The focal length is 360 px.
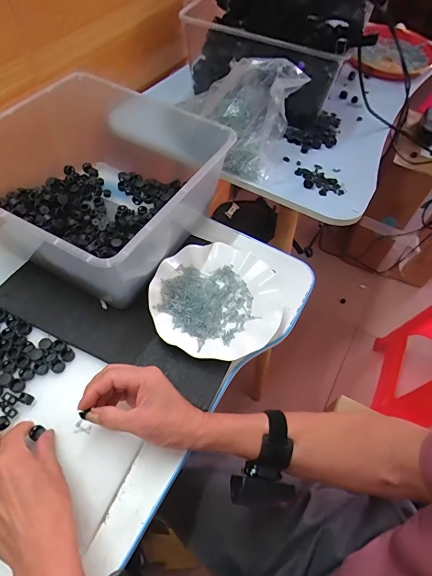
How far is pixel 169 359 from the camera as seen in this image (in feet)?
1.558

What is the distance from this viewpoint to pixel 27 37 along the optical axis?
1.680 ft

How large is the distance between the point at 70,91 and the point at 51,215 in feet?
0.720

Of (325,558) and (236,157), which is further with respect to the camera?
(236,157)

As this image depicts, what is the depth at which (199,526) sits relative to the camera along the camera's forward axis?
1.687 ft

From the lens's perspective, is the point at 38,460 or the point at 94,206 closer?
the point at 38,460

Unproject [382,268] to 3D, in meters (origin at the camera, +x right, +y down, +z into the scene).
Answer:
(0.583, -0.067, 1.284)

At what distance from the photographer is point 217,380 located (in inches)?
18.29

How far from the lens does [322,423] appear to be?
1.341 ft

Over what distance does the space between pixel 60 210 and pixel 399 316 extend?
1316 mm

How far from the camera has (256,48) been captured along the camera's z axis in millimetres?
656

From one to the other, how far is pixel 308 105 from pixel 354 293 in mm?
867

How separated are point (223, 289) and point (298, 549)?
0.356 metres

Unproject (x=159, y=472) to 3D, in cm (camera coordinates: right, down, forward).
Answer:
(-6.6, 21.5, 41.6)

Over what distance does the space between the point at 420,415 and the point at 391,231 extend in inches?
25.17

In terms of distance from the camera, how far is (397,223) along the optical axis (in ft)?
3.983

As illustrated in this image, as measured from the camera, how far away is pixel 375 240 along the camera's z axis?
1281 millimetres

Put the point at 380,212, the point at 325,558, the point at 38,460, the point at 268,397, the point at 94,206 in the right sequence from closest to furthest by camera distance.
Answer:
the point at 38,460
the point at 325,558
the point at 94,206
the point at 380,212
the point at 268,397

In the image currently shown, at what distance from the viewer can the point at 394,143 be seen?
1.043 m

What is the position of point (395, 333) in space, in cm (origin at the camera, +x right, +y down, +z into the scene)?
(55.0, 14.1, 111.3)

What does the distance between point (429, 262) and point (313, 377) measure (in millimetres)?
579

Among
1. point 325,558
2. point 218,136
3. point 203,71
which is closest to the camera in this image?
point 325,558

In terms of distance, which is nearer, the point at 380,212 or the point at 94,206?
the point at 94,206
